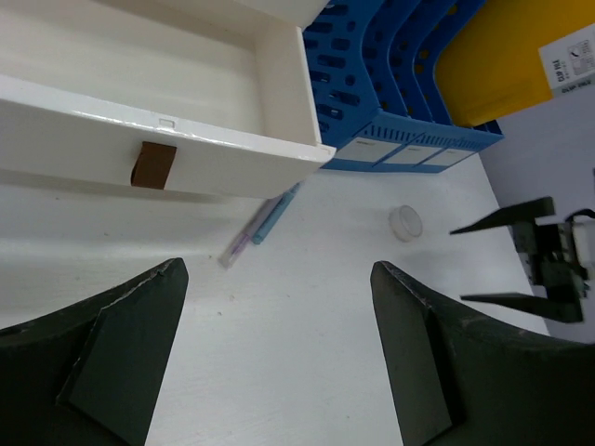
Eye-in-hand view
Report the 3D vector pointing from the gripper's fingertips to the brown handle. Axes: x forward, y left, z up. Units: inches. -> (3.0, 3.1, 2.1)
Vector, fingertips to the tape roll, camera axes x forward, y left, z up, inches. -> (15.4, -7.0, 0.9)
